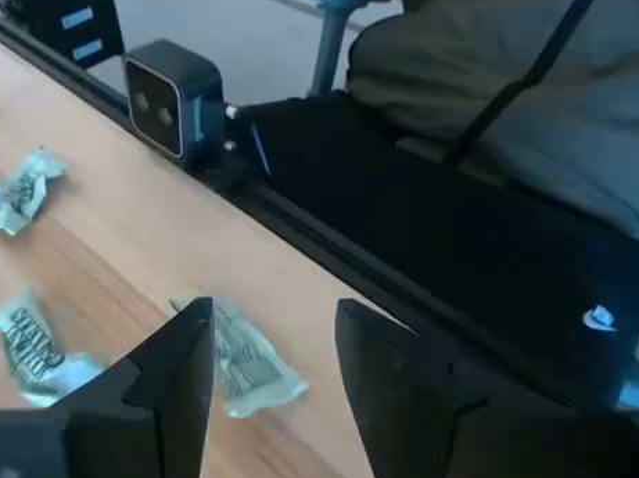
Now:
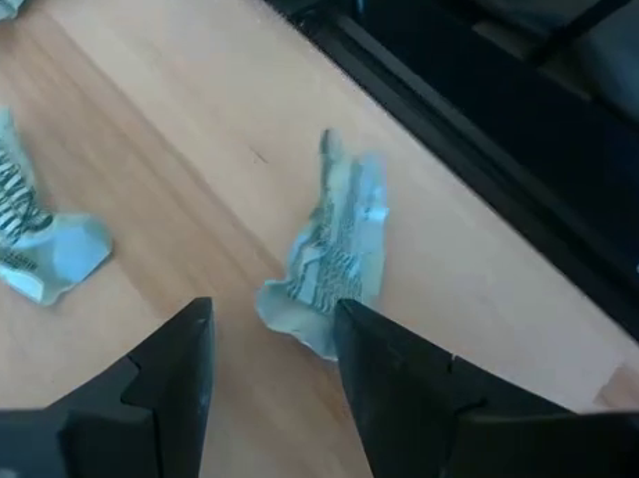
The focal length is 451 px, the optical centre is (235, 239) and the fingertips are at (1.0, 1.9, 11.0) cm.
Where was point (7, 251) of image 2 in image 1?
[36, 384]
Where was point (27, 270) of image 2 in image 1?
[49, 395]
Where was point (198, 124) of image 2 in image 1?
[158, 275]
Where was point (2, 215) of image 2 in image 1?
[31, 360]
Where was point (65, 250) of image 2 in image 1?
[73, 376]
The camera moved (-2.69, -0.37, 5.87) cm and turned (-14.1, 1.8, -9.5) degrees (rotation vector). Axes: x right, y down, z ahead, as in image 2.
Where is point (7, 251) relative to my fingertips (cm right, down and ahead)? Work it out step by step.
Match in image 1: (36, 384)
Lens distortion: small, but there's too little parallax to triangulate reliably
Depth ≈ 10.6 cm
Right of the camera = (x - centre x) · depth / focal length = (7 - 235) · 10.6 / 451 = -5.4 cm
Down from the camera = (y - centre y) · depth / focal length = (251 - 239) · 10.6 / 451 = 0.3 cm
From the fingertips = (right, down, depth) - fingertips = (-5.4, 0.3, 10.6) - (1.0, 1.9, 11.0) = (-6.4, -1.6, -0.4) cm
Would closing now pinch that exact spot? no
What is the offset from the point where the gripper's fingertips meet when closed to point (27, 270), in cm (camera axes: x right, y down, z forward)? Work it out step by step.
Match in image 1: (49, 395)
Lens distortion: small
Without the rotation = (49, 395) rotated by (14.1, -1.8, 9.5) degrees = (27, 248)
Shift in y = 248 - 270 = -22 px
Pixels from centre = 248 - 239 = 9 px
Depth = (focal length · move down - pixels from centre · move ahead) / shift = (451 · (-0.37) - 9 · 5.87) / (-22) = (-166.87 - 52.83) / (-22) = -219.7 / (-22) = 10.0 cm
Right of the camera = (x - centre x) · depth / focal length = (27 - 235) · 10.0 / 451 = -4.6 cm
Down from the camera = (y - centre y) · depth / focal length = (270 - 239) · 10.0 / 451 = 0.7 cm
From the fingertips = (right, down, depth) - fingertips = (-4.6, 0.7, 10.0) - (1.0, 1.9, 11.0) = (-5.6, -1.2, -1.0) cm
Would closing now pinch that exact spot? no
